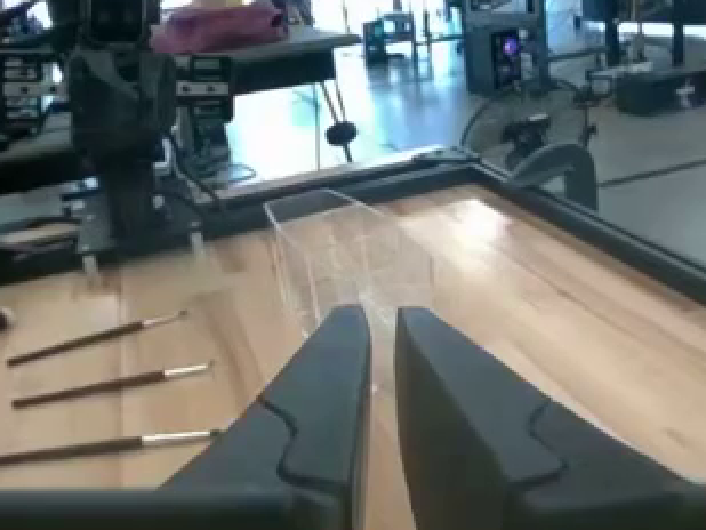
Operator: How far does the camera sit from the spot at pixel (x=684, y=165)? In centimeters, please. Digits only.
Robot: 321.5
Operator: i need the depth for the spot at pixel (x=179, y=455)
In centimeters, please. Digits only.
Robot: 42.3
Operator: Please report the distance between the lens and the spot at pixel (x=531, y=1). In centimeters, please. Digits only.
Robot: 451.9
Operator: What depth does the camera see the spot at pixel (x=165, y=261) at? In centimeters, please. Digits only.
Robot: 70.6
Operator: Please compute the straight-line distance between the spot at pixel (x=179, y=455) and the spot at pixel (x=531, y=1). In centimeters, please. Digits only.
Robot: 461.0
